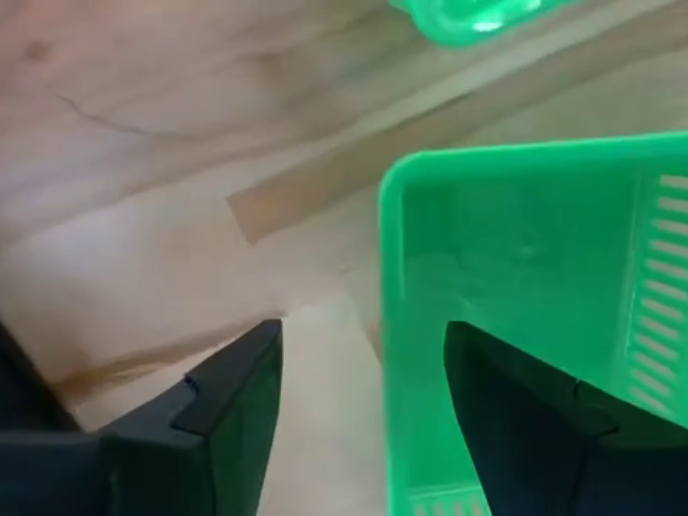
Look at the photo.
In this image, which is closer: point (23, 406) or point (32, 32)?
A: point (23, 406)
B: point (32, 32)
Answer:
B
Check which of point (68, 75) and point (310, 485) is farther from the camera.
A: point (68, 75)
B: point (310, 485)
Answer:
B
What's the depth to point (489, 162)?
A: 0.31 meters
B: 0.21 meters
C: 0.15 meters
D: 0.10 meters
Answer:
C
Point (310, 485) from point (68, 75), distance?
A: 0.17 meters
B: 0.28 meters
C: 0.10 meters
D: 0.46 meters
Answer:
A
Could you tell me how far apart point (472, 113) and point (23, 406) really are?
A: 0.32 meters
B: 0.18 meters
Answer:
B
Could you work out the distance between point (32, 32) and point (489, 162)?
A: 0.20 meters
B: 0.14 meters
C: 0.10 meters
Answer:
B
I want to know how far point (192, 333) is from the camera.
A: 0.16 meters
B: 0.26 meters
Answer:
A
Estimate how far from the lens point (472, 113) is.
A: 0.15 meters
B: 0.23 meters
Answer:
A
